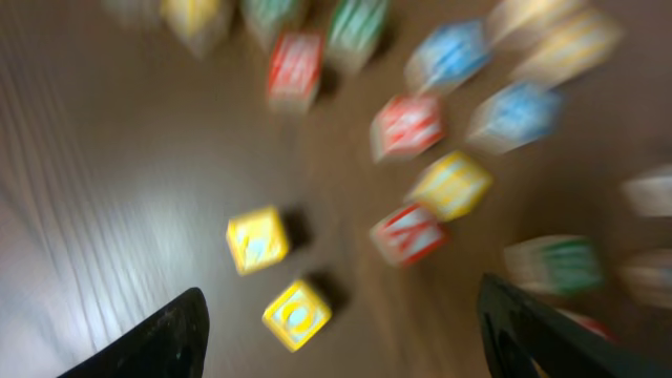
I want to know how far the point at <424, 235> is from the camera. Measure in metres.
~0.208 meters
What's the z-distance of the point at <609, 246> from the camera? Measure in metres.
~0.242 meters
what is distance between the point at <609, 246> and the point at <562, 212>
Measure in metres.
~0.041 meters
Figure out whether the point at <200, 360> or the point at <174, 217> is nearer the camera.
the point at <200, 360>
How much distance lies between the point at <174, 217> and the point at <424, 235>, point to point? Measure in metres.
~0.168 meters
